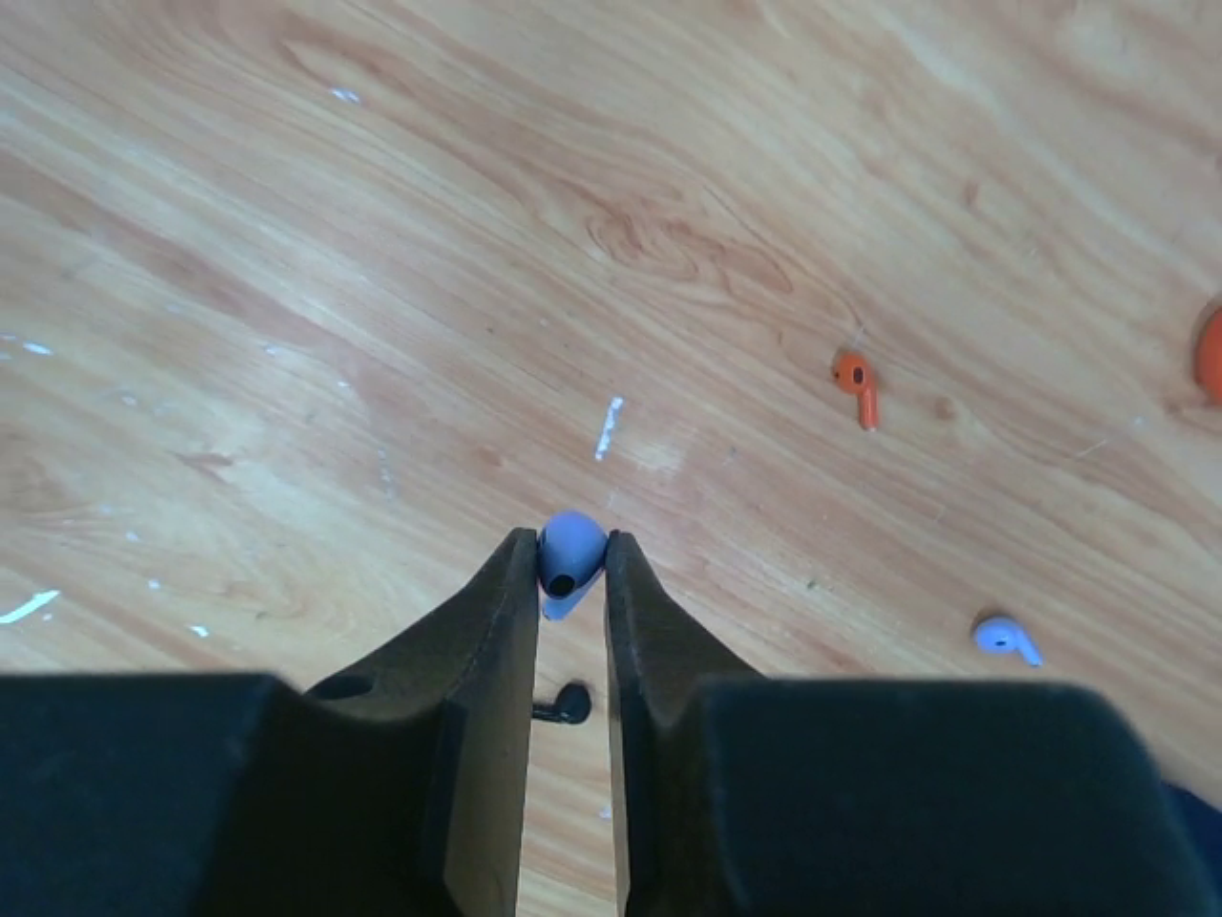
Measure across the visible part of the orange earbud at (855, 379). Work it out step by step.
Actual size ≈ 2.9 cm
Endpoints: (841, 354), (877, 417)
Size in the image = √((877 - 841)² + (417 - 354)²) = 73 px
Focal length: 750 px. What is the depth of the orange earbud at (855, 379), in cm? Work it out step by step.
Distance from the camera = focal length · actual size / size in the image = 750 · 2.9 / 73 = 29.8 cm
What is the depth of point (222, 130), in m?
0.269
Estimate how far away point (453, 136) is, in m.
0.273
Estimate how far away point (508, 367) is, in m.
0.289
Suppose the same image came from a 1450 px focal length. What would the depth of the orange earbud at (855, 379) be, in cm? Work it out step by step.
Distance from the camera = focal length · actual size / size in the image = 1450 · 2.9 / 73 = 57.6 cm
